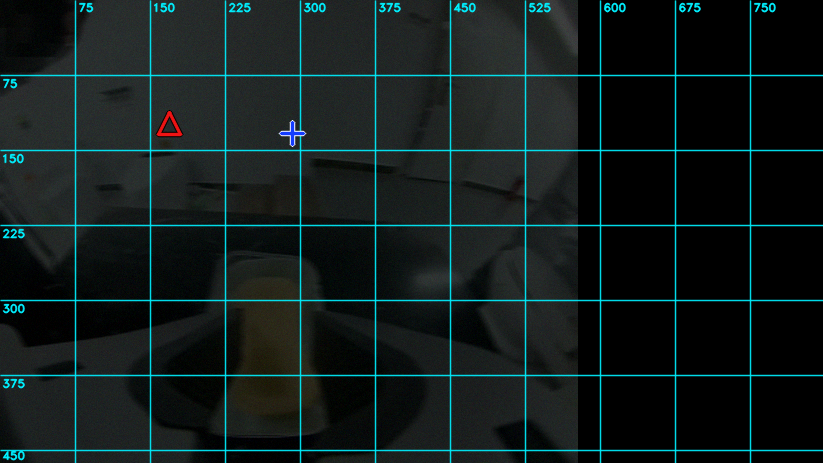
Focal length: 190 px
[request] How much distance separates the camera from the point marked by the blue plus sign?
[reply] 1.54 m.
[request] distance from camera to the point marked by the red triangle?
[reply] 1.35 m.
